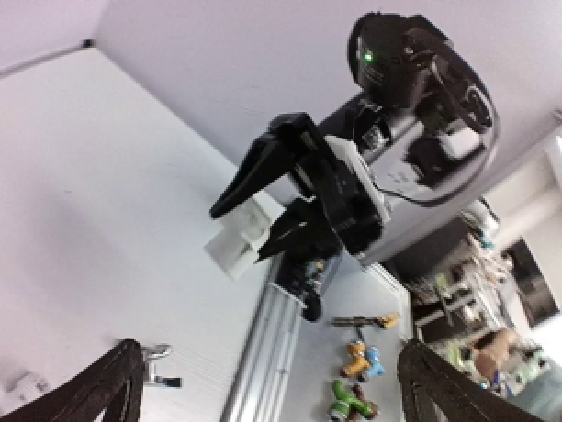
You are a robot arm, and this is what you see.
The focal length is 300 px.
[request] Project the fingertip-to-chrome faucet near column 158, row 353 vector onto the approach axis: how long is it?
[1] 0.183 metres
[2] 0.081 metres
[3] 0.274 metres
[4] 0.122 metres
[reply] [1]
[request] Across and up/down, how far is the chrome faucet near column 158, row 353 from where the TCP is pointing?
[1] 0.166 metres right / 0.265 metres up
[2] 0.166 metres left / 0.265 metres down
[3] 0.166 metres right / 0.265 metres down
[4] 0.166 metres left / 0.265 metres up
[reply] [2]
